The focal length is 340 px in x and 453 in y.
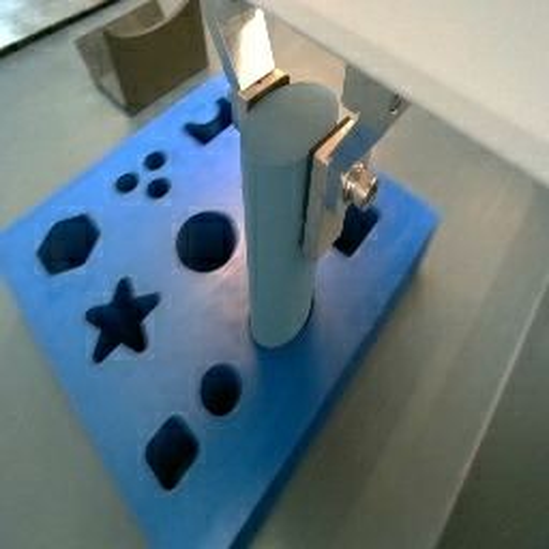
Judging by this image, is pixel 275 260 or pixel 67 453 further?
pixel 67 453

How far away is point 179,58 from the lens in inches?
15.87

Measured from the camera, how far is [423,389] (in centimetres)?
23.0

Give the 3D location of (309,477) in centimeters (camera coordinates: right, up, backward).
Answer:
(2.6, -9.3, -20.7)

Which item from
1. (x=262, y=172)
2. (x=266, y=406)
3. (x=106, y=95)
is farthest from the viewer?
(x=106, y=95)

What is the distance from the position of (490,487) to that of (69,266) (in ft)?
1.015

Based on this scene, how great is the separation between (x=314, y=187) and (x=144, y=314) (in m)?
0.145

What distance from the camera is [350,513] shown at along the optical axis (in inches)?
7.76

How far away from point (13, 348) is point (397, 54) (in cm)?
30.0

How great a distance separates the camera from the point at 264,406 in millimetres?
177

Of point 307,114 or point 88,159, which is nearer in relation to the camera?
point 307,114

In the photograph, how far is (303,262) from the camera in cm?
14.9

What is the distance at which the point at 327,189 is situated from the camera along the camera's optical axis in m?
0.113

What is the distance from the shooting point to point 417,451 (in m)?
0.212

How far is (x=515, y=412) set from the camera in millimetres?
220

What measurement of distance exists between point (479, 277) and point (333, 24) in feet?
0.837

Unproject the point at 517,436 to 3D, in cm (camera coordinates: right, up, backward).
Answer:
(16.0, -7.7, -21.3)

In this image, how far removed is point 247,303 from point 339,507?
0.107m

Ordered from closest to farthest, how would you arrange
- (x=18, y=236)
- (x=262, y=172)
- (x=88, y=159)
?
1. (x=262, y=172)
2. (x=18, y=236)
3. (x=88, y=159)

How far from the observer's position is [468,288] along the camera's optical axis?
0.267 metres

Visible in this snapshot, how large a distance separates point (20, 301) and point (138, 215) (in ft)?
0.277

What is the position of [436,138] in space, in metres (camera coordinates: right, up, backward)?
(0.179, 0.110, -0.354)

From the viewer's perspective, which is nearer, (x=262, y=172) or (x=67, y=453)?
(x=262, y=172)
